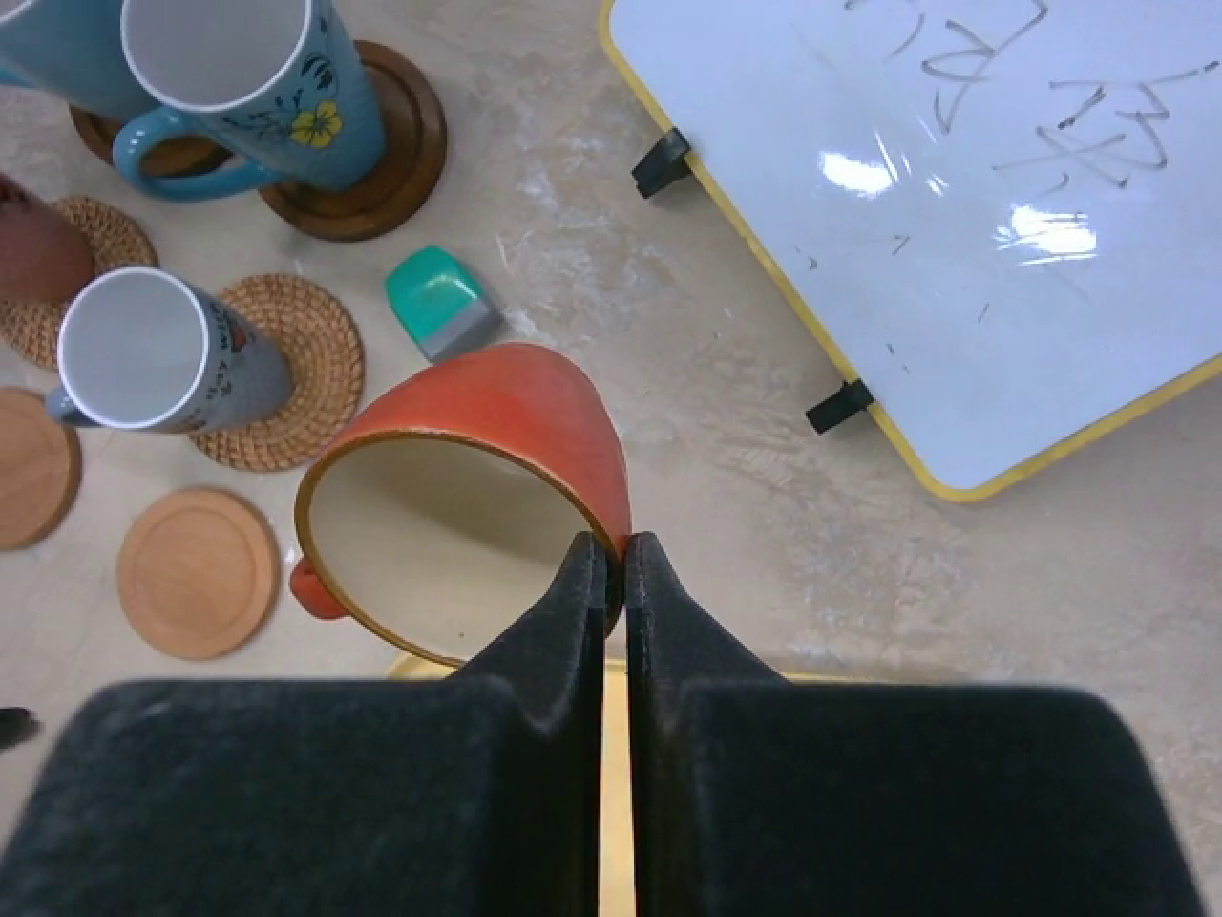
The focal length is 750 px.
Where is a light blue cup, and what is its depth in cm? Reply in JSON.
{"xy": [235, 75], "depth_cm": 34.4}
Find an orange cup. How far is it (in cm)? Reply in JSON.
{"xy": [443, 507], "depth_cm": 16.9}
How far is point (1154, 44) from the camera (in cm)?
26.3
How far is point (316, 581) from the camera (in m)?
0.159
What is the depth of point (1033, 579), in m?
0.359
